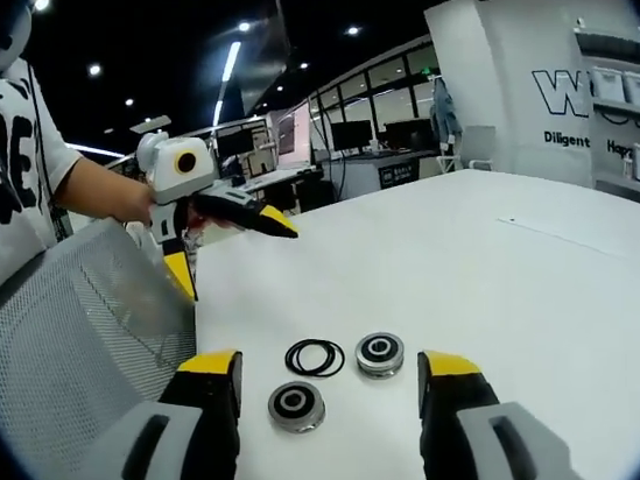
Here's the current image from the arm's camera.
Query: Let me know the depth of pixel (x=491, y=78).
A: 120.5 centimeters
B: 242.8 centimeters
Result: A: 120.5 centimeters
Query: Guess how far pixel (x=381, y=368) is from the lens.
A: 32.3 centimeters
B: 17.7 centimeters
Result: B: 17.7 centimeters
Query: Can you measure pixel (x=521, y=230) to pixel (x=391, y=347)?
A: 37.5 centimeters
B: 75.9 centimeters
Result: A: 37.5 centimeters
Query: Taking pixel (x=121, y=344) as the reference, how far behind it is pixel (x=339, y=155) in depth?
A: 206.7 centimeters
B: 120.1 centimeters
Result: A: 206.7 centimeters
